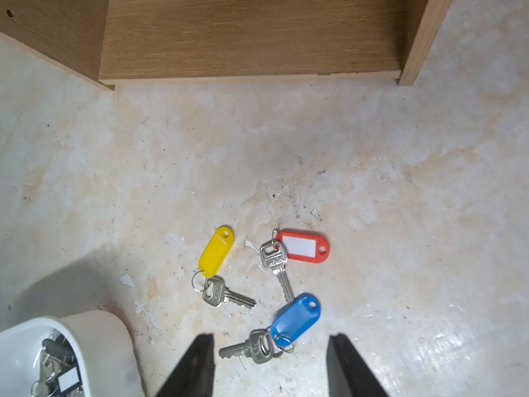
the blue tag at <301, 314> L-R distance from jaws = 3 cm right
measured depth of the blue tag at <301, 314> = 24 cm
forward gap from the jaw tips along the tool axis to the red tag at <307, 246> = 13 cm
claw tip to the yellow oval plastic tag at <221, 242> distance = 17 cm
left or right from the jaws to the red tag at <307, 246> = right
